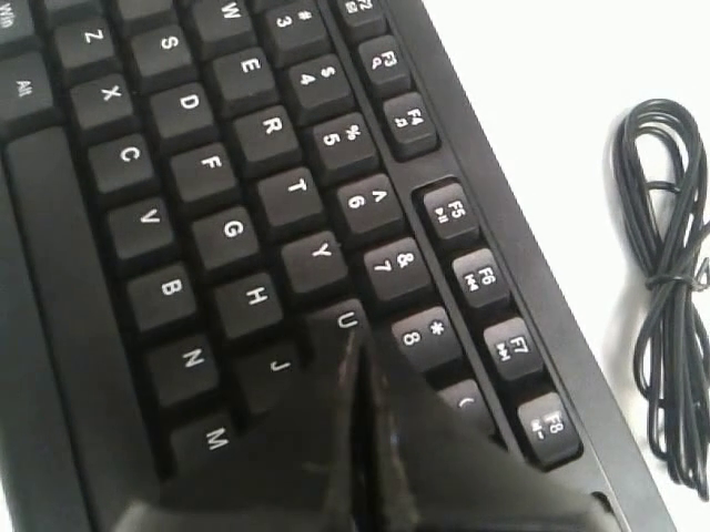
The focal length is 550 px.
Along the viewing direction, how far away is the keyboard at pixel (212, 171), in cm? 14.5 cm
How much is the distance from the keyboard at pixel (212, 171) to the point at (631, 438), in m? 0.124 m
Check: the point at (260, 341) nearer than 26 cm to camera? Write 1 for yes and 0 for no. 1
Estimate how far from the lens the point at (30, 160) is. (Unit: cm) 14.5 cm
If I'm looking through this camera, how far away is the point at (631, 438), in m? 0.133 m
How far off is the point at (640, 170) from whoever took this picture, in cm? 16.9 cm
